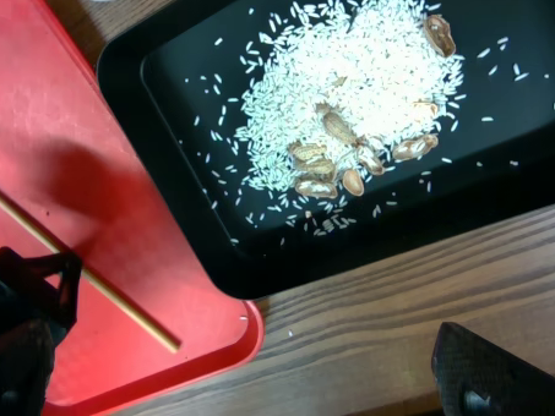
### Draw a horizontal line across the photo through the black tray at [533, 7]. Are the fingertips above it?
no

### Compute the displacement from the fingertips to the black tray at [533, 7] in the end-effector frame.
right 157 millimetres, then up 75 millimetres, then forward 166 millimetres

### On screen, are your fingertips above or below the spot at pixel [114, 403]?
above

